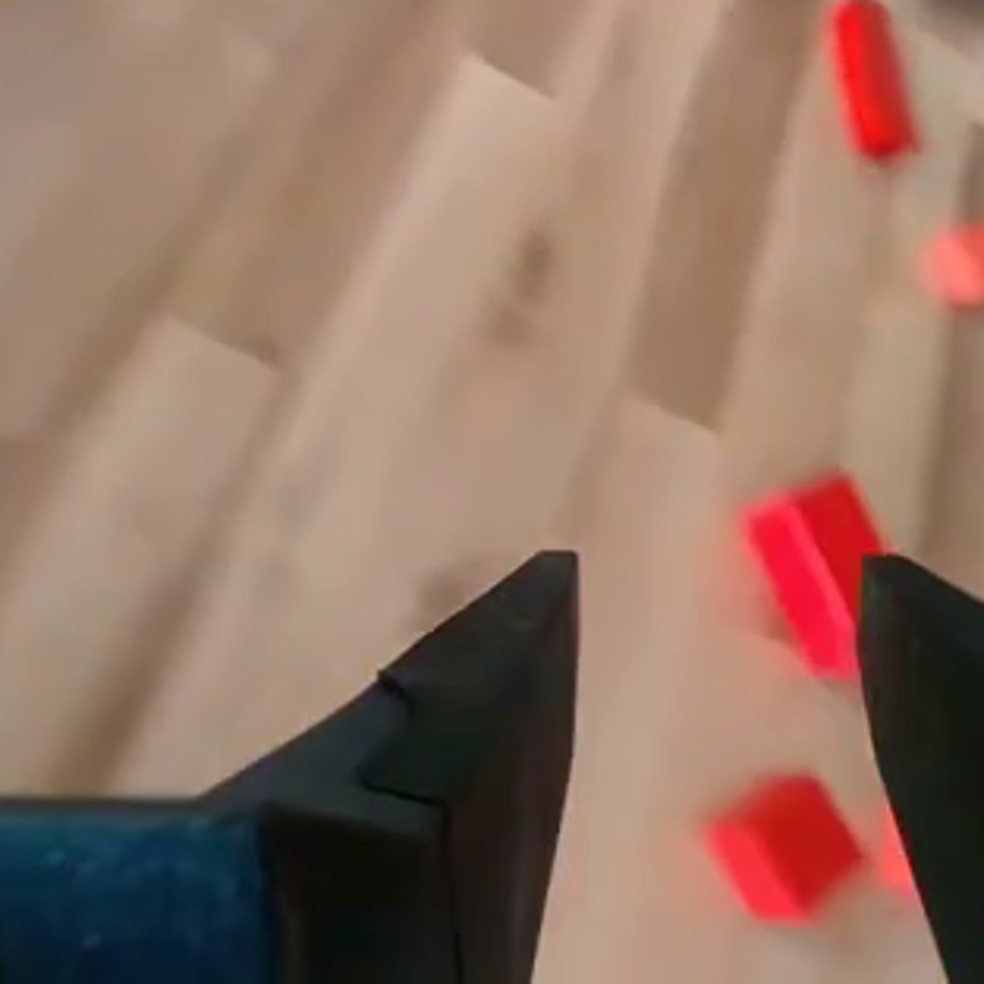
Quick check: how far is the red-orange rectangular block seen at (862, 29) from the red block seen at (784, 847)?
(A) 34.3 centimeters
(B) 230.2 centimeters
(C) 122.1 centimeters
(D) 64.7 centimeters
A
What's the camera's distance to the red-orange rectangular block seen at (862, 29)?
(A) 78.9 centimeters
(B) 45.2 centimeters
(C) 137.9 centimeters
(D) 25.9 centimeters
B
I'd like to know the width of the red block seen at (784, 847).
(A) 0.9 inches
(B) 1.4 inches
B
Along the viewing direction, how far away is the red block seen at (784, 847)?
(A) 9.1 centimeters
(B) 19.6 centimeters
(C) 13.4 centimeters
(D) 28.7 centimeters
D
